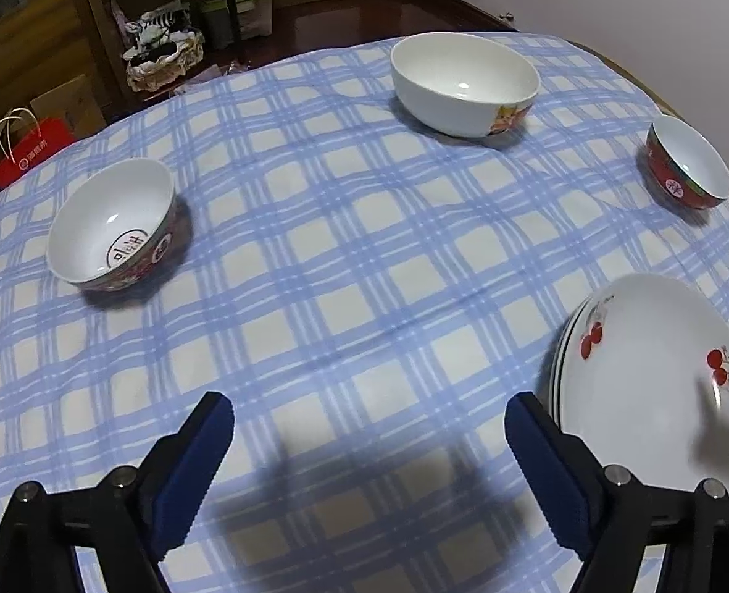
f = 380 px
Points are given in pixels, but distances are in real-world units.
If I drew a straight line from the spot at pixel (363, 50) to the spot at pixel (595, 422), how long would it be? 43.6 centimetres
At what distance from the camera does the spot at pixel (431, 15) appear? 154.2 centimetres
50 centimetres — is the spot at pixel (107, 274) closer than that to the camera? yes
